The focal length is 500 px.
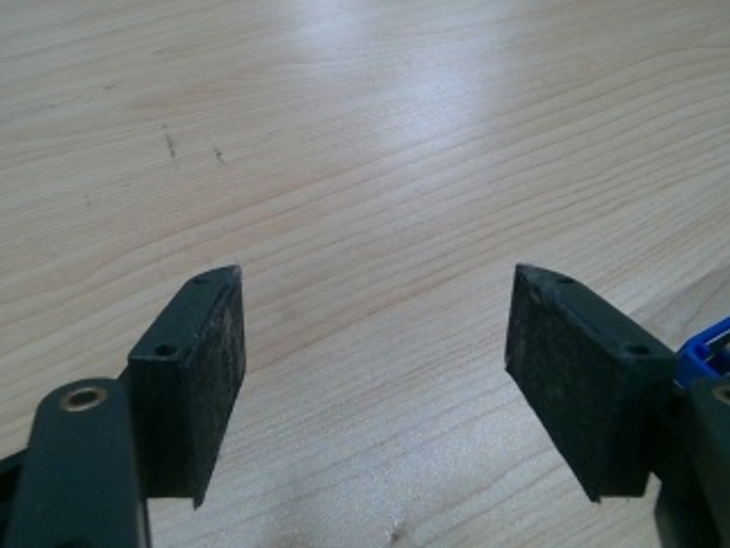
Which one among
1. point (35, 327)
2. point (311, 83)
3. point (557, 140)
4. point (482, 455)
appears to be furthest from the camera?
point (311, 83)

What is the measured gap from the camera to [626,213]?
212 millimetres

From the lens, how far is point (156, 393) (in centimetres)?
6.8

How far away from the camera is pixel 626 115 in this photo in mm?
254

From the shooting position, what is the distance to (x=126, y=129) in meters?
0.25

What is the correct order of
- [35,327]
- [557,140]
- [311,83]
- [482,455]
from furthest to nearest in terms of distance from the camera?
[311,83] > [557,140] > [35,327] > [482,455]

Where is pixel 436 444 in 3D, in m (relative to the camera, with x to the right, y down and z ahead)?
(0.021, 0.051, 0.151)

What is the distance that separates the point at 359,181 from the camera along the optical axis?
22.4 centimetres

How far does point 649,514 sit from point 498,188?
5.21 inches

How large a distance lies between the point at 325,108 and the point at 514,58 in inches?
4.54

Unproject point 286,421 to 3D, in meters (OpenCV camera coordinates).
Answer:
(-0.025, 0.046, 0.155)

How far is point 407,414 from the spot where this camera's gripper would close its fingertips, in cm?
5.8

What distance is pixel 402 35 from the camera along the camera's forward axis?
307 millimetres

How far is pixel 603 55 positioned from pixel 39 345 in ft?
1.03

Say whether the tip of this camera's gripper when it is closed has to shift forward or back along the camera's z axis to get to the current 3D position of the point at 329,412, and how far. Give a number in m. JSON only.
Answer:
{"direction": "forward", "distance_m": 0.043}

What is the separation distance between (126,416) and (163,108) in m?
0.24

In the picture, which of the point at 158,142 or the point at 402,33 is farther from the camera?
the point at 402,33

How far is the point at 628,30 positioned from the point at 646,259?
0.601ft

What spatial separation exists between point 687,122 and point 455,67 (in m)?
0.12

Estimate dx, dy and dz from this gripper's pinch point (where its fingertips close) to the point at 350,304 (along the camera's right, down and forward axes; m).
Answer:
(-0.006, 0.004, 0.069)

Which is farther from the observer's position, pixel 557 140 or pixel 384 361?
pixel 557 140

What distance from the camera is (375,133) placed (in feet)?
0.81

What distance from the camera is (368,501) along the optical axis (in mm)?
141

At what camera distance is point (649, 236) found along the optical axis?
20.4 cm

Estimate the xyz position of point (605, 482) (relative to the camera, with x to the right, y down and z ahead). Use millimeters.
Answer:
(36, 31, 76)

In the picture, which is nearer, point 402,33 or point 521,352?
point 521,352

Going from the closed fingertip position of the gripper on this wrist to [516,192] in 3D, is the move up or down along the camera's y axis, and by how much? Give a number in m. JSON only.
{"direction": "up", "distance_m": 0.043}
